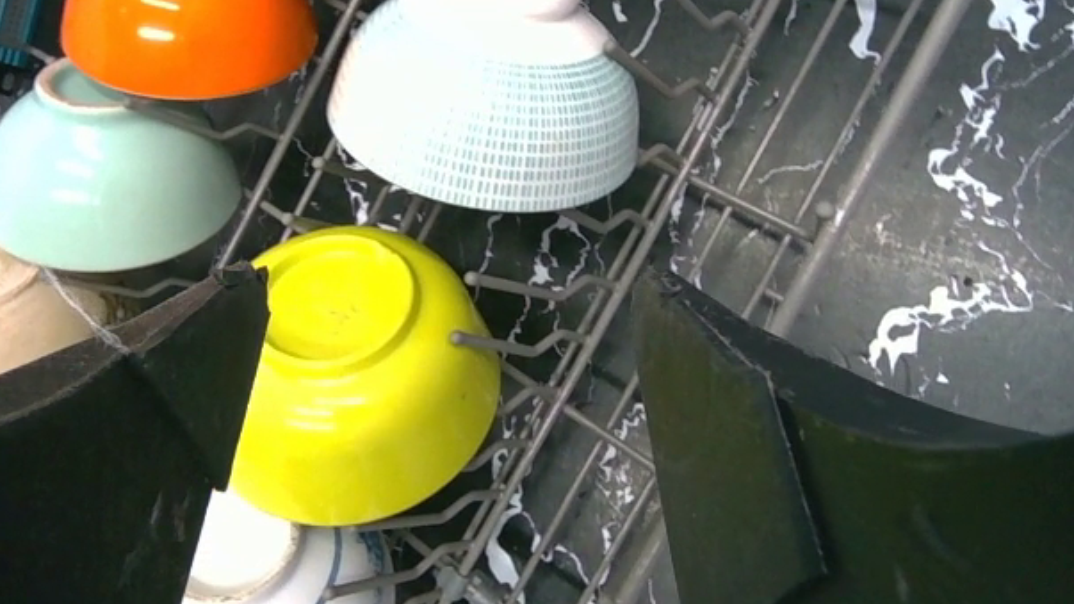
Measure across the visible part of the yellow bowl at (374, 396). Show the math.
Real size: about 9.9 cm
Edge pixels: (355, 524), (387, 232)
Apparent size = sqrt((387 - 355)^2 + (524 - 232)^2) = 294 px
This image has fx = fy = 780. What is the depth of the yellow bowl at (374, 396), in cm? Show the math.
Distance from the camera = focal length * real size / apparent size = 780 * 9.9 / 294 = 26.3 cm
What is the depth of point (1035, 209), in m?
0.303
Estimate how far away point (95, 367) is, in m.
0.092
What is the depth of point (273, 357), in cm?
24.5
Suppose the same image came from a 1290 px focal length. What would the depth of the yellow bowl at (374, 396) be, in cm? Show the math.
Distance from the camera = focal length * real size / apparent size = 1290 * 9.9 / 294 = 43.4 cm
